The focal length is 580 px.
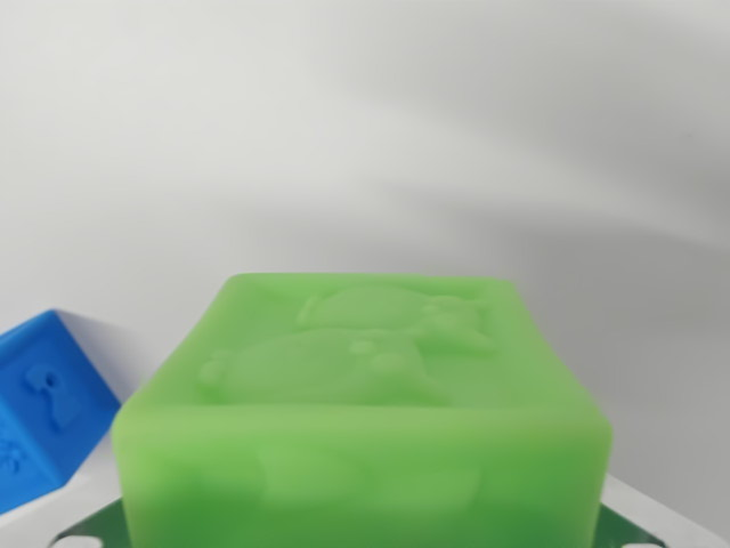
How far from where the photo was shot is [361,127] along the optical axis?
22.0 cm

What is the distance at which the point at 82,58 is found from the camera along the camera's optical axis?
0.214 metres

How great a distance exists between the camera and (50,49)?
0.213 m

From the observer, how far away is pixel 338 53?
0.699 feet

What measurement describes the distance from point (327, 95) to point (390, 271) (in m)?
0.073

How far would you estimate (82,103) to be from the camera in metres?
0.219

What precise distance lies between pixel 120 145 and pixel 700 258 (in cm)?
23.3

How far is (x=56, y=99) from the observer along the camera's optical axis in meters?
0.218

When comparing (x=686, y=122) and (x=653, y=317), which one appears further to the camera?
(x=653, y=317)

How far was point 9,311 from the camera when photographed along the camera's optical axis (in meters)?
0.243

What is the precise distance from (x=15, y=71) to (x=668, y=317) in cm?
27.3

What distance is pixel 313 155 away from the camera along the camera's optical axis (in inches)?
8.80

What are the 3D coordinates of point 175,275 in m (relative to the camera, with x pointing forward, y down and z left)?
(0.238, 0.000, 0.082)

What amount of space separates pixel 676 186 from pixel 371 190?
119 millimetres

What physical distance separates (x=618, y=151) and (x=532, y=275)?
5.8cm

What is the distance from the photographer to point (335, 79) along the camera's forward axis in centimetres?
21.5

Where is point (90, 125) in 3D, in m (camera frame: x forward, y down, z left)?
(0.221, -0.057, 0.108)

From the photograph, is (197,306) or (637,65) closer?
(637,65)

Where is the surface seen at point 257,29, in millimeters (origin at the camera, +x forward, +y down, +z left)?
(211, -90, 42)

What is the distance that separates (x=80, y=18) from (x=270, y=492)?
0.676ft

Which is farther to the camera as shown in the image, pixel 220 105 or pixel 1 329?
pixel 1 329
